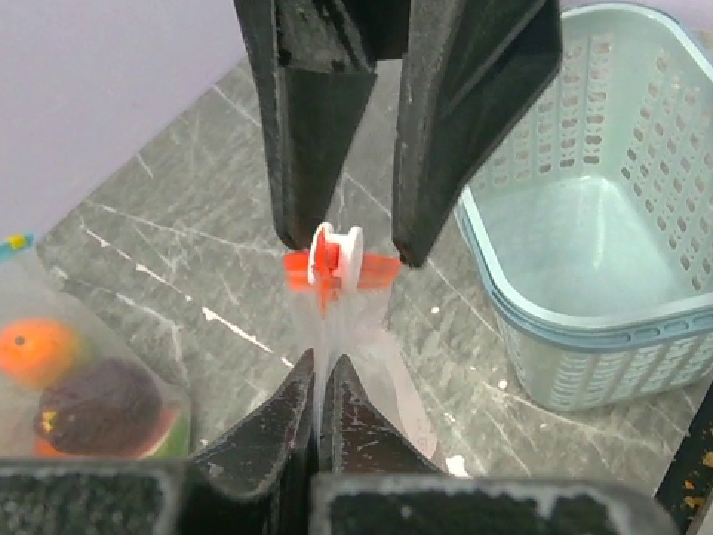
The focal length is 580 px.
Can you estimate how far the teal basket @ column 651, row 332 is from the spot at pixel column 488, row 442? Best guess: 19.1 cm.
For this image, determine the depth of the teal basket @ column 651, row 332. I'd say 30.1 cm.
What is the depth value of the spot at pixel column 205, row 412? 52.2 cm or so.
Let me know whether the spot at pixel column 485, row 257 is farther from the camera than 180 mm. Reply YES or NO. YES
